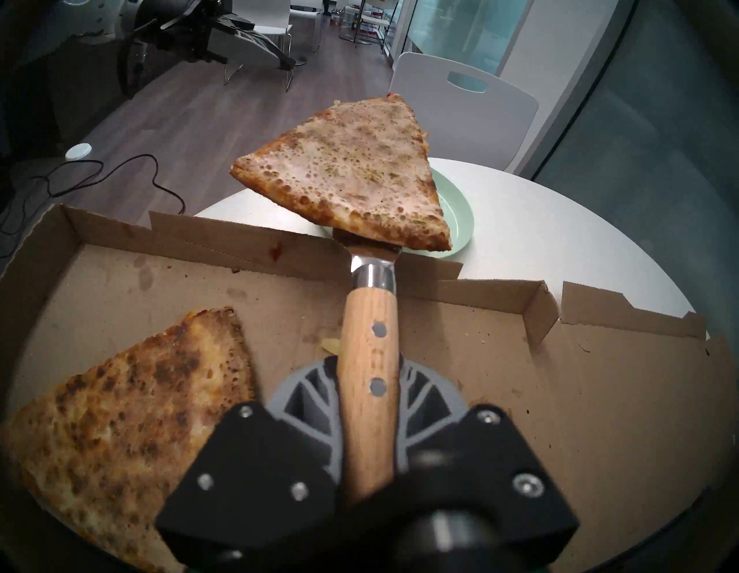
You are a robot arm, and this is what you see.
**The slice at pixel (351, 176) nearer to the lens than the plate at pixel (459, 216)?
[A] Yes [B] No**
[A]

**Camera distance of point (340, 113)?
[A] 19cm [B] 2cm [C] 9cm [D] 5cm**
[A]

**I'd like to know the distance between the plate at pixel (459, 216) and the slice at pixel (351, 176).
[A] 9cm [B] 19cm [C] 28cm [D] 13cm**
[B]

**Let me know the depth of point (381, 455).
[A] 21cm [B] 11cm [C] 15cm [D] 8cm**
[D]

